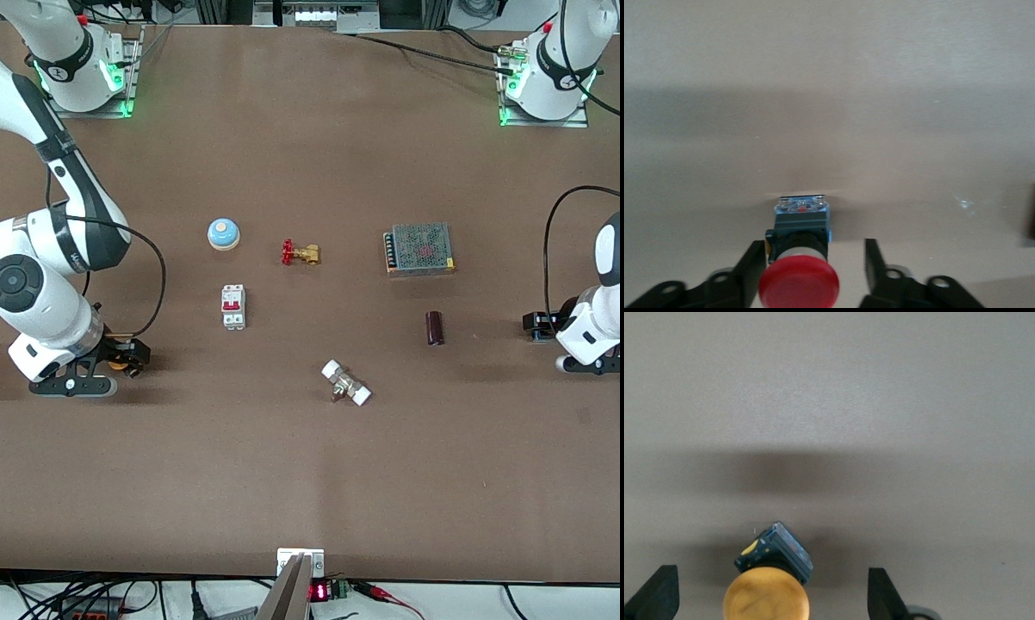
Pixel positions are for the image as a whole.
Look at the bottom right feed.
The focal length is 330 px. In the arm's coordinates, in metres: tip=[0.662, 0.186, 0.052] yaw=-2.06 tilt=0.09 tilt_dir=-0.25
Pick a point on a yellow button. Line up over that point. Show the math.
Yellow button: pixel (768, 594)
Going straight down, the gripper lands at: (776, 575)
Gap right in the picture: about -0.001 m
Gap up in the picture: about 0.000 m
Picture right, in the arm's axes = (cos(yaw), sin(yaw)) = (cos(-2.06), sin(-2.06)) = (-0.470, -0.883)
Picture up, in the arm's axes = (-sin(yaw), cos(yaw)) = (0.883, -0.470)
Move = gap right * picture right + gap up * picture up = -0.001 * (-0.470, -0.883) + 0.000 * (0.883, -0.470) = (0.000, 0.001) m
New position = tip + move = (0.662, 0.186) + (0.000, 0.001) = (0.662, 0.187) m
Length of the move = sqrt(0.000^2 + 0.001^2) = 0.001 m
Lined up before the move (within 0.02 m)? 0.001 < 0.02, so yes
